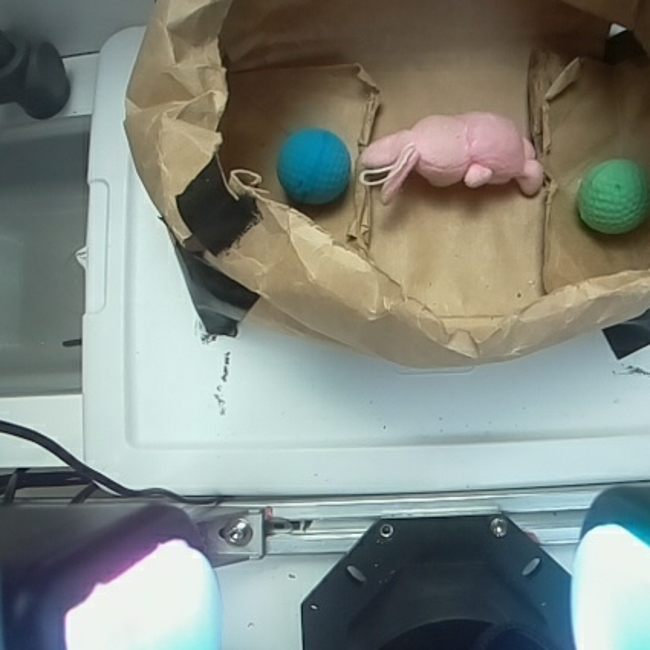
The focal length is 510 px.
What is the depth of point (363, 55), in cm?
29.7
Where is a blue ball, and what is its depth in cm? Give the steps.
Pixel: (314, 164)
Opposite edges: (313, 129), (313, 205)
Size in pixels = 205 - 129 = 76 px
Actual size ≈ 4.1 cm
Depth = focal length * actual size / size in pixels = 510 * 4.1 / 76 = 27.5 cm
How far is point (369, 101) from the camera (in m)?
0.29
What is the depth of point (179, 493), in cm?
29.4
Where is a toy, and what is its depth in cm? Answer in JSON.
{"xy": [462, 150], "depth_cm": 26.4}
